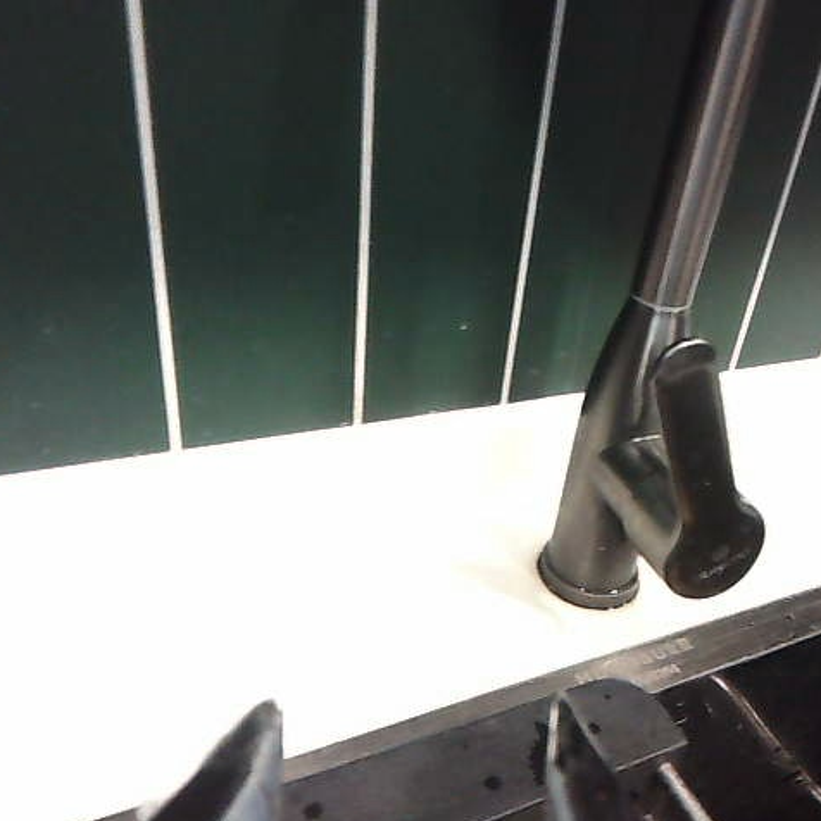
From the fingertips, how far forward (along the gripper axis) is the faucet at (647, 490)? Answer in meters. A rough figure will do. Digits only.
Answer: 0.18
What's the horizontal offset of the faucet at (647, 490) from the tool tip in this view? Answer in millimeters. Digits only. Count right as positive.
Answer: 67
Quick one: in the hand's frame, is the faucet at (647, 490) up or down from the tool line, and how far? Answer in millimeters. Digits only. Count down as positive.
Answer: 91
